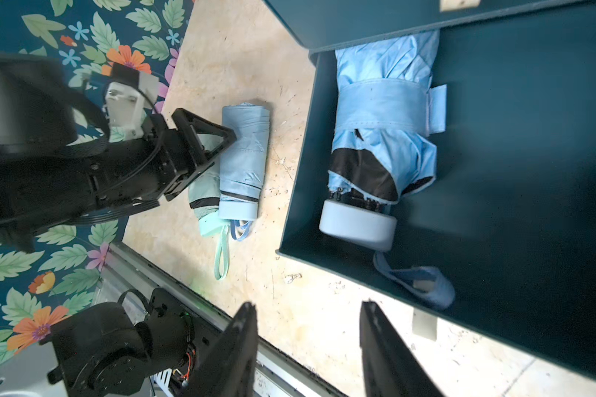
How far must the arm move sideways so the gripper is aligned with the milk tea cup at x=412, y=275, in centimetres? Not in view.
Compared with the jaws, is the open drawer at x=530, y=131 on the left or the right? Right.
